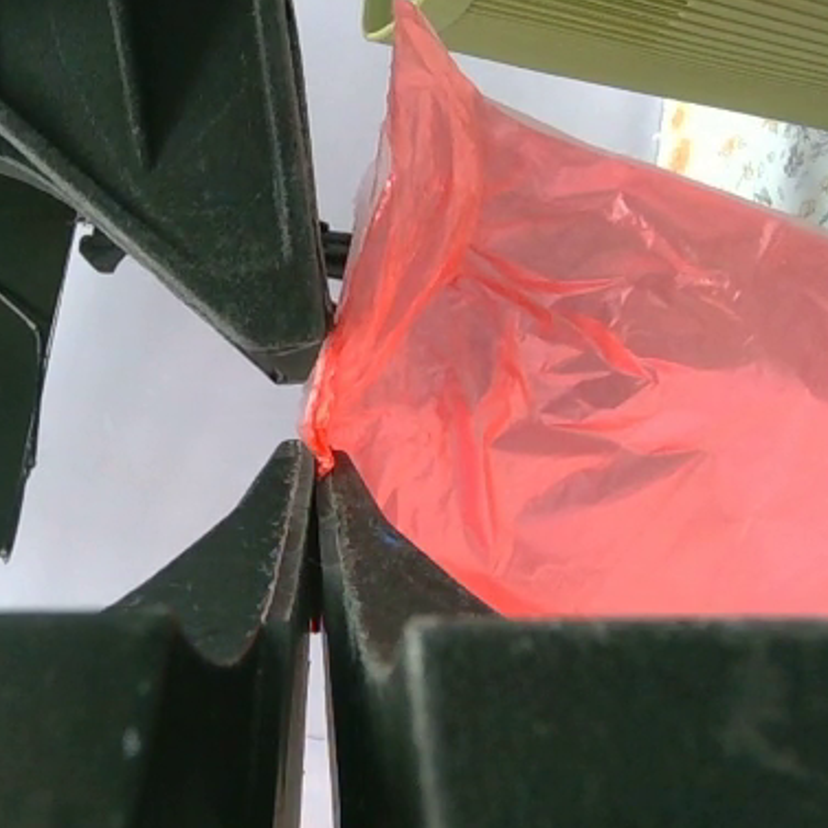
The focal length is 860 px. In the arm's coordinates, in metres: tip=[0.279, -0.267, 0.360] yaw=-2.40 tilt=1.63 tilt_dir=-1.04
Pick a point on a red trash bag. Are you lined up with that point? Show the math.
Red trash bag: pixel (622, 392)
Spot straight below the gripper: (411, 481)
Offset right in the image ≈ 0.009 m
Offset up in the image ≈ 0.029 m
Image right, in the arm's axes = (cos(yaw), sin(yaw)) = (cos(-2.40), sin(-2.40)) = (-0.737, -0.675)
Image up, in the arm's axes = (-sin(yaw), cos(yaw)) = (0.675, -0.737)
Move = offset right × image right + offset up × image up = 0.009 × (-0.737, -0.675) + 0.029 × (0.675, -0.737) = (0.013, -0.027) m
Target = tip + move = (0.279, -0.267) + (0.013, -0.027) = (0.292, -0.294) m
Length of the move = √(0.013² + (-0.027)²) = 0.030 m
Lined up (within 0.02 m)? 0.030 ≥ 0.02, so no
